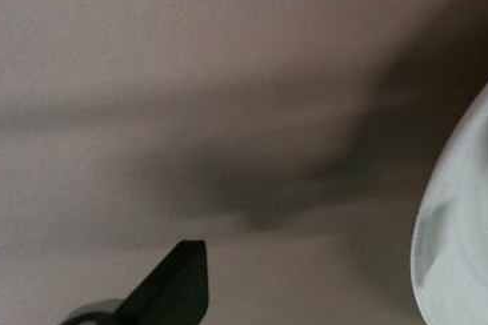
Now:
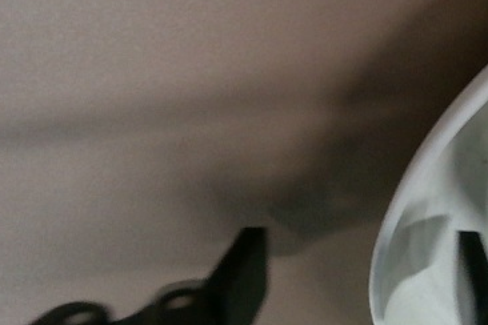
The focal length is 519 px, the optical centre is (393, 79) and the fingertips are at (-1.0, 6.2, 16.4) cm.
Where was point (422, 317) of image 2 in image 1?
[450, 282]
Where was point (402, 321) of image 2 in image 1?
[436, 287]
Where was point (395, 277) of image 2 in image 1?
[433, 248]
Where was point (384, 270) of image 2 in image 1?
[424, 242]
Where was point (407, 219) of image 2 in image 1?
[444, 191]
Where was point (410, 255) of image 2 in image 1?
[445, 225]
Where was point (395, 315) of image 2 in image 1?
[431, 282]
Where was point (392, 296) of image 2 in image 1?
[431, 266]
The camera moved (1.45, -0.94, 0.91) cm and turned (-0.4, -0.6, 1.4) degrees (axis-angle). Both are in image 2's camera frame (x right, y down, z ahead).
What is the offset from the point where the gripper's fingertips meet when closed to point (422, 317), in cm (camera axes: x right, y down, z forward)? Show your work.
Match in image 1: (450, 282)
Lens distortion: small
With the camera's turn undone = (450, 282) rotated by (0.4, 0.6, -1.4) degrees = (460, 277)
Shift in y = 277 − 317 = -40 px
Pixels from centre = 277 − 79 = 198 px
Depth = (focal length × move down − pixels from centre × move ahead) / shift = (519 × (-0.94) − 198 × 0.91) / (-40) = (-487.86 − 180.18) / (-40) = -668.04 / (-40) = 16.7 cm
Right of the camera = (x − centre x) × depth / focal length = (422 − 393) × 16.7 / 519 = 0.9 cm
Down from the camera = (y − centre y) × depth / focal length = (317 − 79) × 16.7 / 519 = 7.7 cm
Offset = (right, down, depth) − fingertips = (0.9, 7.7, 16.7) − (-1.0, 6.2, 16.4) = (1.9, 1.5, 0.3) cm
Between the fingers? maybe
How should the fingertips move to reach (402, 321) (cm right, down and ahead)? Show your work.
Match in image 1: (436, 287)
Lens distortion: small
With the camera's turn undone = (436, 287) rotated by (0.4, 0.6, -1.4) degrees = (446, 282)
Shift in x = 446 − 402 = 44 px
Pixels from centre = 446 − 393 = 53 px
Depth = (focal length × move right − pixels from centre × move ahead) / shift = (519 × 1.45 − 53 × 0.91) / 44 = (752.55 − 48.23) / 44 = 704.32 / 44 = 16.0 cm
Right of the camera = (x − centre x) × depth / focal length = (402 − 393) × 16.0 / 519 = 0.3 cm
Down from the camera = (y − centre y) × depth / focal length = (321 − 79) × 16.0 / 519 = 7.5 cm
Offset = (right, down, depth) − fingertips = (0.3, 7.5, 16.0) − (-1.0, 6.2, 16.4) = (1.3, 1.3, -0.4) cm
Between the fingers? maybe
